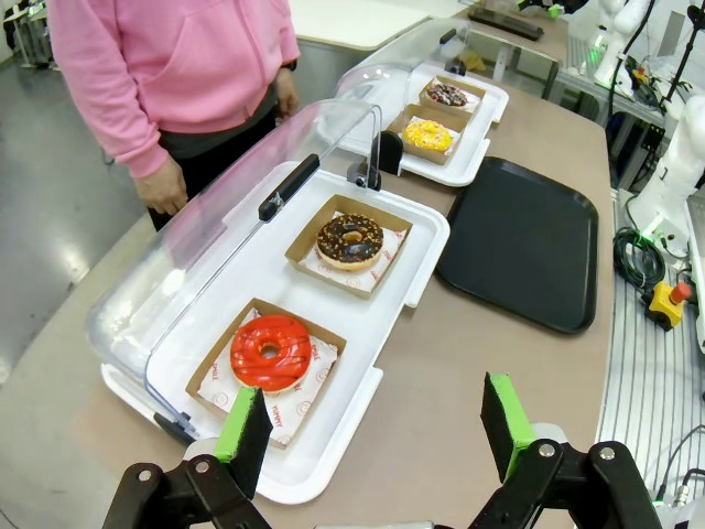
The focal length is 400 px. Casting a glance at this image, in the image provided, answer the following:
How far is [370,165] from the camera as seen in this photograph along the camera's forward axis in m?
0.58

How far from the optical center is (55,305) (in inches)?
56.02

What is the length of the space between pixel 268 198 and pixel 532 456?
297 millimetres

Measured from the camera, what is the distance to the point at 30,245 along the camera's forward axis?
160.0 centimetres

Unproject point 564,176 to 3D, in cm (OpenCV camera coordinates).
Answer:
(44.2, -19.5, 73.8)

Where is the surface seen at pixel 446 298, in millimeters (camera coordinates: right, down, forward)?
(129, 37, 534)

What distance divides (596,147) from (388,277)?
0.71 metres

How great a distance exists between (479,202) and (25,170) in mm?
2769

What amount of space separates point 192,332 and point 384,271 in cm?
26.2

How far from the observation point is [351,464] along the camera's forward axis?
0.40 metres

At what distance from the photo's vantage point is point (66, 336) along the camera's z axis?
115.5 cm

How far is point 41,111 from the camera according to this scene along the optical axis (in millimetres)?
2422

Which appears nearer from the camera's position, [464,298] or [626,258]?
[464,298]

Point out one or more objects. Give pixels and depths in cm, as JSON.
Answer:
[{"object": "red donut", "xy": [269, 353], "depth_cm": 44.0}]

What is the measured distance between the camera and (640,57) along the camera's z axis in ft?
5.15

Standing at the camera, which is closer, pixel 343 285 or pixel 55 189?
pixel 343 285

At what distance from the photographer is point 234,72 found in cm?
62.3

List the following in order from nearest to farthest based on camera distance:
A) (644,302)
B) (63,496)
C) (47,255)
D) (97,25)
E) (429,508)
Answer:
(429,508) < (97,25) < (644,302) < (63,496) < (47,255)
